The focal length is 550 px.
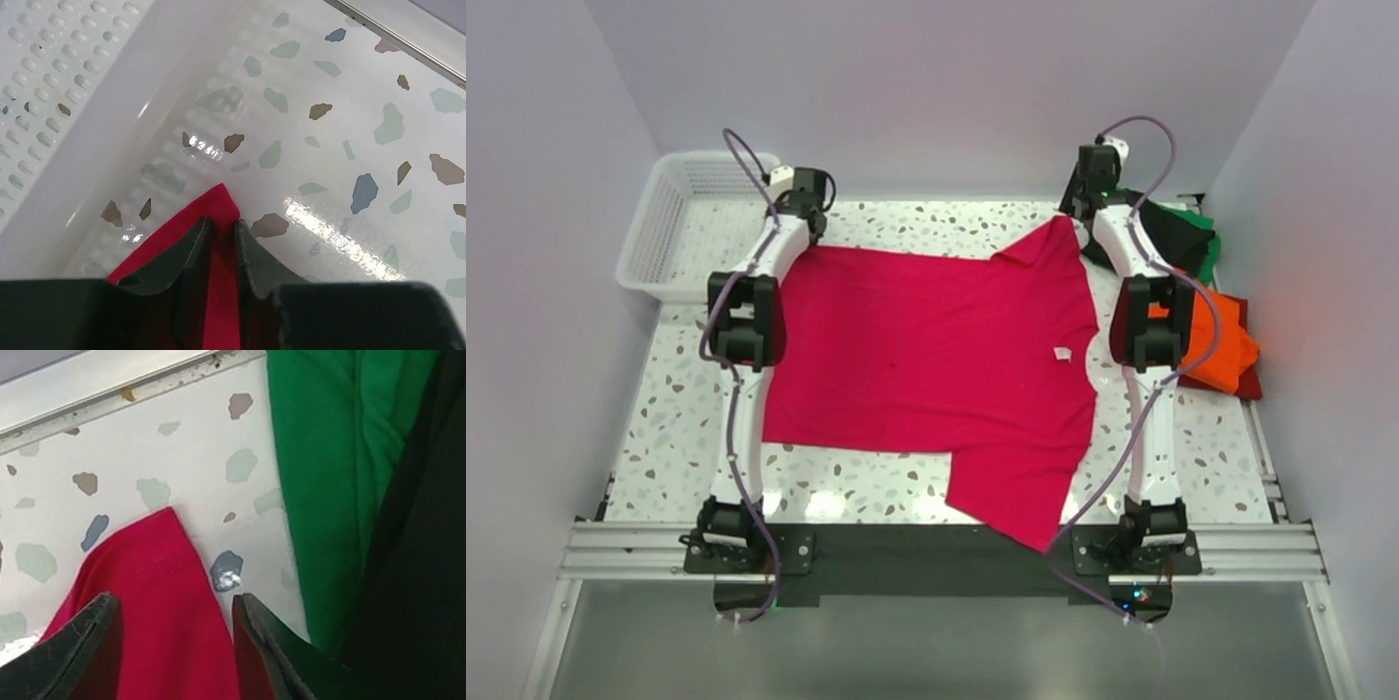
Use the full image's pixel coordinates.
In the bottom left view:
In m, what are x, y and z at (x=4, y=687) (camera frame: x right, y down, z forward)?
(-0.035, 0.025, 0.079)

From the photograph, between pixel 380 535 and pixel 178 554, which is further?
pixel 178 554

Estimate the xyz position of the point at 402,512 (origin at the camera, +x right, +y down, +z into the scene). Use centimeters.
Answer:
(5.1, -0.4, 17.2)

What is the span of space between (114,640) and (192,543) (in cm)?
8.5

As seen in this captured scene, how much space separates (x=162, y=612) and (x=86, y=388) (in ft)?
0.336

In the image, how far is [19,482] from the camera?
0.214m

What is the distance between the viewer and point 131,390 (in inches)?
9.35

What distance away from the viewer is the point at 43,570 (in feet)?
0.692

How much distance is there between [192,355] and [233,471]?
0.058 m

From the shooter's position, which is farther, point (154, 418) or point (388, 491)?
point (154, 418)

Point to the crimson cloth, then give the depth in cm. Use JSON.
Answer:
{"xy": [162, 574], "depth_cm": 20.7}

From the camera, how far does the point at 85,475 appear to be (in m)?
0.213

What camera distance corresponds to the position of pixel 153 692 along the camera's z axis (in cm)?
20.1

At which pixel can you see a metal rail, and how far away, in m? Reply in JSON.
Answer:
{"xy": [4, 407], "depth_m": 0.232}

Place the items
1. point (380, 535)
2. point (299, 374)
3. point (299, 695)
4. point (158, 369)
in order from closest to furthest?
point (299, 695) < point (380, 535) < point (299, 374) < point (158, 369)

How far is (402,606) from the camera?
0.519 ft

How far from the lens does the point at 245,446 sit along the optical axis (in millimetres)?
212

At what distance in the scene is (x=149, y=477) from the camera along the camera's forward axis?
0.212 m

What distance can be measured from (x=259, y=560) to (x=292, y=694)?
12.8cm
